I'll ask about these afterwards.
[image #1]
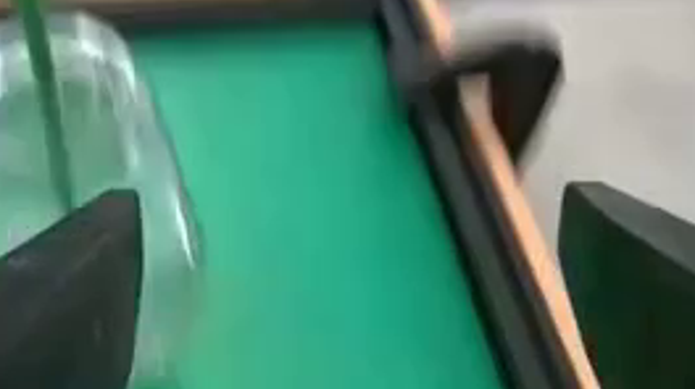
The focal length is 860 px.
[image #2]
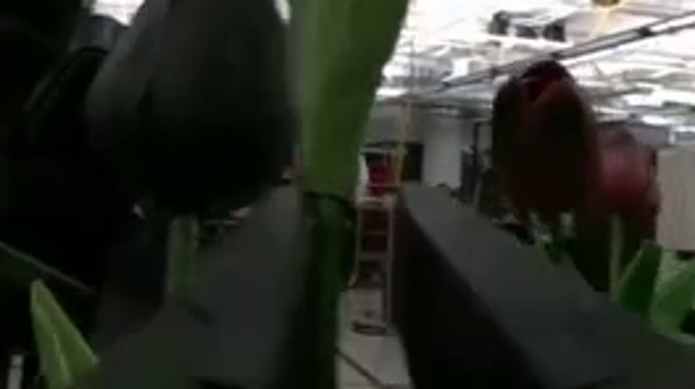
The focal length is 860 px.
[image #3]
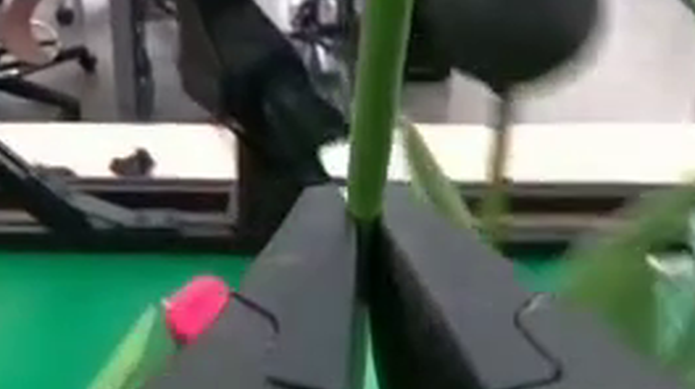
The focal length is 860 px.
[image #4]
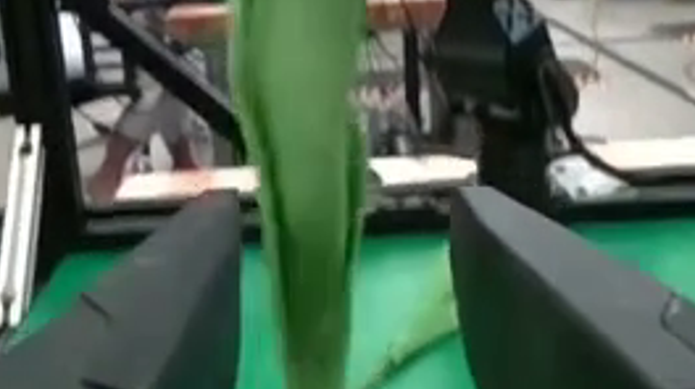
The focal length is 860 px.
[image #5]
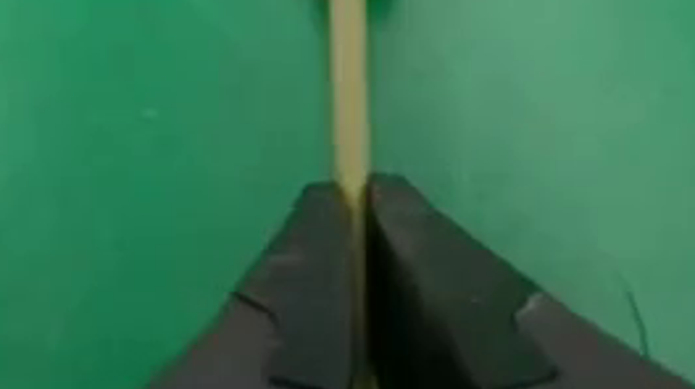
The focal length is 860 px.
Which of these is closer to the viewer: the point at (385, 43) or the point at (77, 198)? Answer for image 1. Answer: The point at (77, 198)
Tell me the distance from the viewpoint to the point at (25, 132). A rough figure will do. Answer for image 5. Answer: ~11 cm
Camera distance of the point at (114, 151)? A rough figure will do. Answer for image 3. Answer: ~69 cm
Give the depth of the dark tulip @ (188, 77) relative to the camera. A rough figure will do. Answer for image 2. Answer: ~14 cm
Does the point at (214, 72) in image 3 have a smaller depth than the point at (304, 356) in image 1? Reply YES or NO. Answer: NO
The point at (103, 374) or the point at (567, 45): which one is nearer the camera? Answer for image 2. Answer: The point at (103, 374)
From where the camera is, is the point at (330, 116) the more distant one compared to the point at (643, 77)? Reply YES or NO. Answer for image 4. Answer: NO
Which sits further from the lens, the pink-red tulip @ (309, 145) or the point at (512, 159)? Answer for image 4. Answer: The point at (512, 159)
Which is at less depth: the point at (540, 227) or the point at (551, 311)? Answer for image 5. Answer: The point at (551, 311)
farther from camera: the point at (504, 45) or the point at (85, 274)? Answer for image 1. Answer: The point at (504, 45)
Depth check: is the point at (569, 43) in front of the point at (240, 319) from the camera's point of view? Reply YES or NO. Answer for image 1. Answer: NO
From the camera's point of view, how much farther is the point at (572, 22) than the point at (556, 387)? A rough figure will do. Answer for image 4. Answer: ~468 cm
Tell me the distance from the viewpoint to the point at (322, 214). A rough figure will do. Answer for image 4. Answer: ~11 cm
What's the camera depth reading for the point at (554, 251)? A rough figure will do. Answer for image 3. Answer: ~61 cm
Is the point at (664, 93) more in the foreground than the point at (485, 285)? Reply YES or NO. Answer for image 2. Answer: NO
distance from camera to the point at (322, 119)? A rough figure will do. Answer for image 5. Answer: ~11 cm
